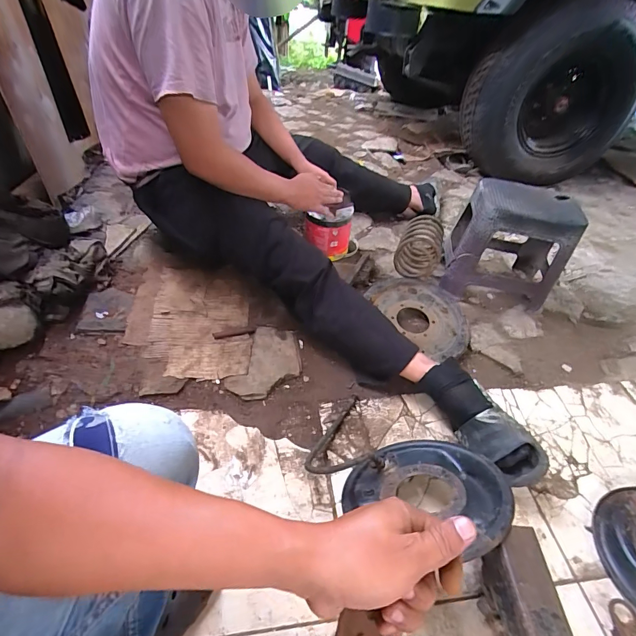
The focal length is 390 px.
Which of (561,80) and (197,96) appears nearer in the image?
(197,96)

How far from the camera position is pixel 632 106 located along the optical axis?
1.489 m

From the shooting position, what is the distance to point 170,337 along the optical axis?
37.06 inches

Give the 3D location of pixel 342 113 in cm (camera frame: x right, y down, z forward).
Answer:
(14.9, -127.0, 239.3)

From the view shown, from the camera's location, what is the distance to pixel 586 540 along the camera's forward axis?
0.714m

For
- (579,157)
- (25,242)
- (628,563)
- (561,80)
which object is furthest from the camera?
(579,157)

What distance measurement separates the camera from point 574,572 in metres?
0.675

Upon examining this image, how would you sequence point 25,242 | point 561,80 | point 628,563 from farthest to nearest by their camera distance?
point 561,80
point 25,242
point 628,563

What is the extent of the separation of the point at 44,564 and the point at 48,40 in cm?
170.8

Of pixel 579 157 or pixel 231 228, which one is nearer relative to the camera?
pixel 231 228

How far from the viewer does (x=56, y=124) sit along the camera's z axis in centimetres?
118.7

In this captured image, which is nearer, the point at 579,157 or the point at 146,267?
the point at 146,267

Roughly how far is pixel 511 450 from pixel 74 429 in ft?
2.358

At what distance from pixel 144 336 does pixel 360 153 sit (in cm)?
154.4

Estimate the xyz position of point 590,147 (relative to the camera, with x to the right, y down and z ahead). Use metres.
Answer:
(1.168, -0.733, 1.654)

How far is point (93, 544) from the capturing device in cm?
23.5

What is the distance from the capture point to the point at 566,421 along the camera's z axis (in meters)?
0.908

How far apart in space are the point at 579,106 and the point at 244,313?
1.593m

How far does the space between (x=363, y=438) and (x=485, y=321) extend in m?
0.543

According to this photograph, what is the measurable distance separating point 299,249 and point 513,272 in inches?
31.77

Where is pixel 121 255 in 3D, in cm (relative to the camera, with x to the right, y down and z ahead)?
(-58.0, -18.6, 114.0)

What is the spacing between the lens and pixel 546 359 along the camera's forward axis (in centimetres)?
103.4

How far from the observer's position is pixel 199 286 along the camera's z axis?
108.1cm
